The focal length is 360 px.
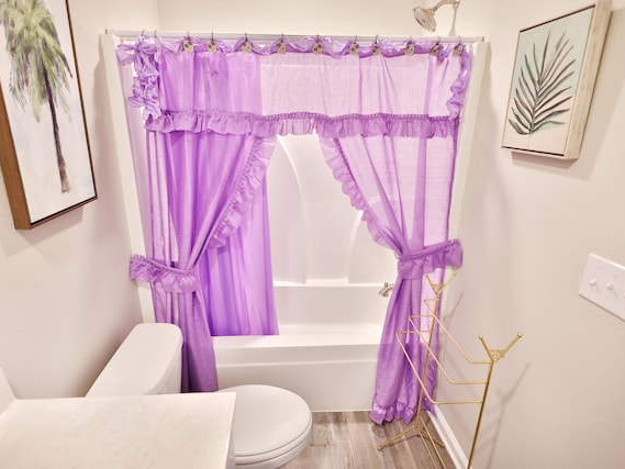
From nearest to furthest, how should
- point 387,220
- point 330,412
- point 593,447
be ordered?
point 593,447 < point 387,220 < point 330,412

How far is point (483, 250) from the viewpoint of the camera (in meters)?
1.53

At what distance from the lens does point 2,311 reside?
840 mm

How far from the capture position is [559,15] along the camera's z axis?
3.44 feet

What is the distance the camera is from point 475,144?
158 cm

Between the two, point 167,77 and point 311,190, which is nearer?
point 167,77

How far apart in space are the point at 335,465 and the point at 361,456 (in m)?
0.14

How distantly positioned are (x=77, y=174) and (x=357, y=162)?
1.07 meters

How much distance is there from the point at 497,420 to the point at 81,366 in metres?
1.55

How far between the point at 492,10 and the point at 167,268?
5.62 feet

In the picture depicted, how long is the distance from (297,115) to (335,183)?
1001 millimetres

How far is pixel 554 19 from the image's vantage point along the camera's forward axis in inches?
42.2

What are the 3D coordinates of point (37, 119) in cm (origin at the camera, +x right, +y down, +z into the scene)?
(-74, -31, 93)

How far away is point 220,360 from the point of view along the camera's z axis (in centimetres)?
182

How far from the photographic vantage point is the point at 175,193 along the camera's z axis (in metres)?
1.56

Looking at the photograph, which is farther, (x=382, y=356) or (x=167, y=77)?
(x=382, y=356)

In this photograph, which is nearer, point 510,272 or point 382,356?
point 510,272

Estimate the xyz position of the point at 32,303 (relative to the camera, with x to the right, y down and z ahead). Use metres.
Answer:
(-0.76, 0.19, 0.94)

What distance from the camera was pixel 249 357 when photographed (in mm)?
1827

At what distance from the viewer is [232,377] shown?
1.85m

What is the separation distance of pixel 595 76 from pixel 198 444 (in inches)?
52.2

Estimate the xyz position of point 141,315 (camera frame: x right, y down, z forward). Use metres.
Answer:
(-0.83, 0.39, 1.69)

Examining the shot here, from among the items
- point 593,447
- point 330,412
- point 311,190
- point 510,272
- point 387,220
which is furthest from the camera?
point 311,190
